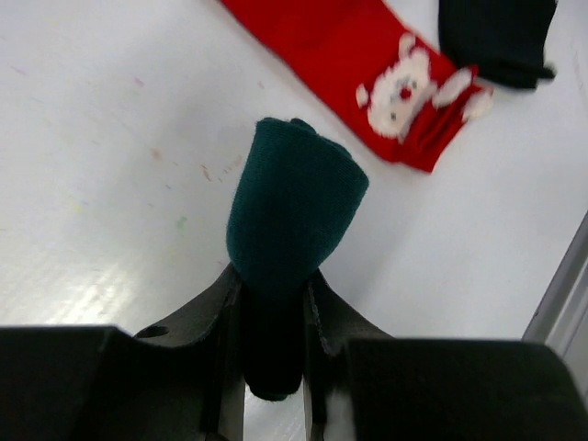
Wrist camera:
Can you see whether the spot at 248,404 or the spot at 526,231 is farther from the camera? Between the spot at 248,404 and the spot at 526,231, the object deeper in the scene is the spot at 526,231.
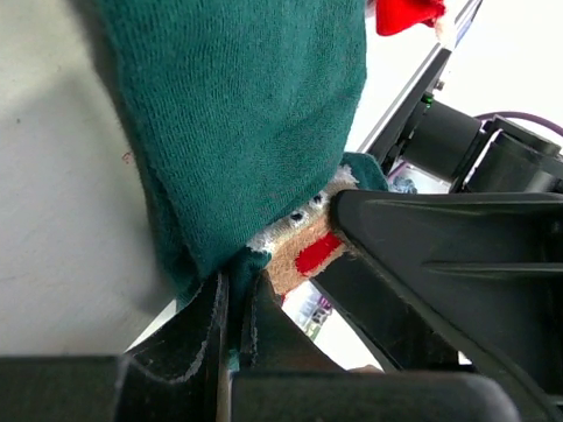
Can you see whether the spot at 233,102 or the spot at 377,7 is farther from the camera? Between the spot at 233,102 and the spot at 377,7, the object deeper in the scene is the spot at 377,7.
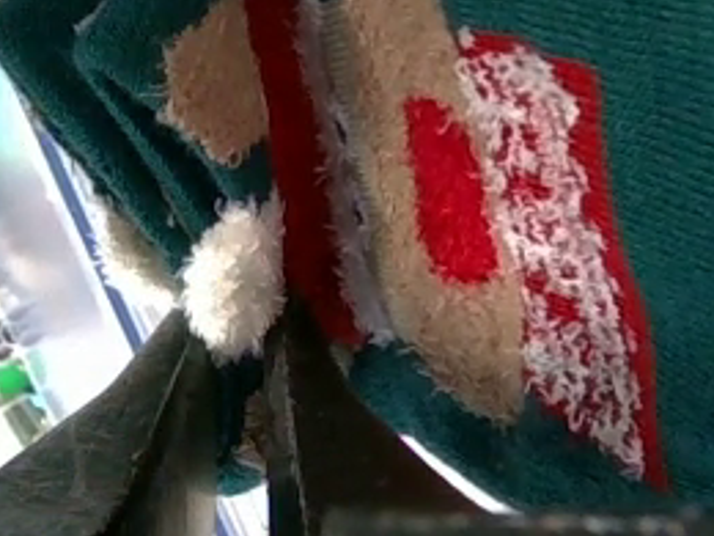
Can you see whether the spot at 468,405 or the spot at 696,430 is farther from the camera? Between the spot at 468,405 and the spot at 696,430, the object deeper in the scene is the spot at 468,405.
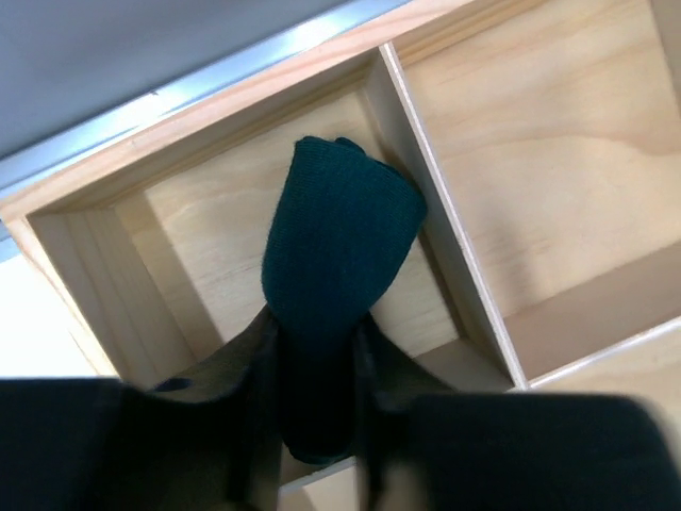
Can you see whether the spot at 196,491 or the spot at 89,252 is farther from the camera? Between the spot at 196,491 and the spot at 89,252, the object deeper in the scene is the spot at 89,252.
